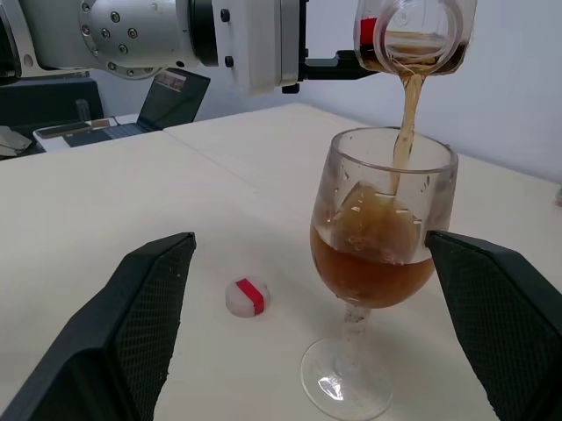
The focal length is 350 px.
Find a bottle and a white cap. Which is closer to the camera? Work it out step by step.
Bottle: pixel (387, 47), depth ≈ 16.7 cm
White cap: pixel (247, 296), depth ≈ 30.3 cm
Depths: 16.7 < 30.3
Closer to the camera: bottle
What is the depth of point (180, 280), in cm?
8.8
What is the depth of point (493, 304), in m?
0.073
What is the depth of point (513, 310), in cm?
6.7
